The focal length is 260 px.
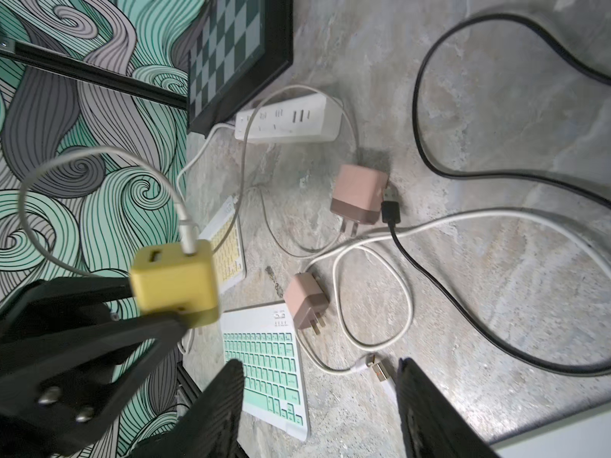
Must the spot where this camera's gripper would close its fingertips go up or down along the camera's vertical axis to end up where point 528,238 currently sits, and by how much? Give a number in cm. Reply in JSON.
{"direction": "up", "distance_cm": 4.4}

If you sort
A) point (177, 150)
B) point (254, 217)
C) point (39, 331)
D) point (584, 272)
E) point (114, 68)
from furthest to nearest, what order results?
point (177, 150) > point (114, 68) > point (254, 217) > point (39, 331) > point (584, 272)

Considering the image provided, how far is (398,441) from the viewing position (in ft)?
0.708

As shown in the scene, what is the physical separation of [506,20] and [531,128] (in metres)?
0.068

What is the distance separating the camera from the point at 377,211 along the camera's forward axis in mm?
227

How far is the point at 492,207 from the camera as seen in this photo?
164 millimetres

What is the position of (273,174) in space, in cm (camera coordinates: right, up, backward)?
(-4.5, 7.4, -37.4)

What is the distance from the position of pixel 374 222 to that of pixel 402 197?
0.032 meters

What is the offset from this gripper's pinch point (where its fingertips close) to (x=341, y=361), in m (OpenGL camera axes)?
(0.034, -0.078, -0.171)

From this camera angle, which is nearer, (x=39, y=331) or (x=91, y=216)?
(x=39, y=331)

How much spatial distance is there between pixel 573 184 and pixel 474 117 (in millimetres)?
68

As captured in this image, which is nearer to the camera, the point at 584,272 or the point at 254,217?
the point at 584,272

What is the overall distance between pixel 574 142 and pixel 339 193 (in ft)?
0.500

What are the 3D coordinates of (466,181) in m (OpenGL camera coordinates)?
(0.113, 0.031, -0.176)

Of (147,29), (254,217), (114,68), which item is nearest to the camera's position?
(254,217)

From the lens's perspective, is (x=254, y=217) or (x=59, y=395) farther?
(x=254, y=217)

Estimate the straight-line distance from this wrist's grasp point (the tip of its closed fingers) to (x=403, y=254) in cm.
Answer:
12.8

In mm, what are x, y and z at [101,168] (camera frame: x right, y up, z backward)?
(-528, 147, -688)

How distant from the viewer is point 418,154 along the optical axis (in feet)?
0.665

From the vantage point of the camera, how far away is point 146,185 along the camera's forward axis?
29.60 inches

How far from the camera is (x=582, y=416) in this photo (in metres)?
0.128

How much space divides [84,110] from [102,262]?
36.1cm

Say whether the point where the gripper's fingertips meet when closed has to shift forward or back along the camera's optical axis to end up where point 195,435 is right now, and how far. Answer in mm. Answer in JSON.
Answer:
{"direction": "back", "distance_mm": 28}

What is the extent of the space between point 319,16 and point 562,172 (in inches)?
11.31

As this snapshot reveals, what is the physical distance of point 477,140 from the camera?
17.0cm

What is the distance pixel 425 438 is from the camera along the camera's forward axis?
0.073m

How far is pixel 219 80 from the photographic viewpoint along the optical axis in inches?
17.54
